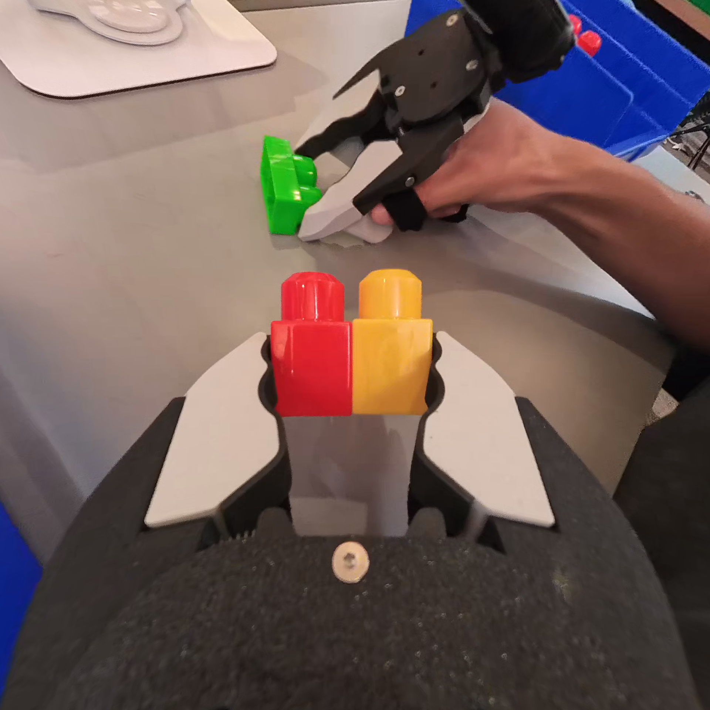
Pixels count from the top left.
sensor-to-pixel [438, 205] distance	214 mm
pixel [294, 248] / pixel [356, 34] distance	362 mm
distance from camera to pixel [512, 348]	242 mm
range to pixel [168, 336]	180 mm
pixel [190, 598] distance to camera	45 mm
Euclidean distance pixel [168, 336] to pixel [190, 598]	169 mm
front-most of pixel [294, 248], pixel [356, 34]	Pixel [294, 248]
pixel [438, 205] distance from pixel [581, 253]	203 mm
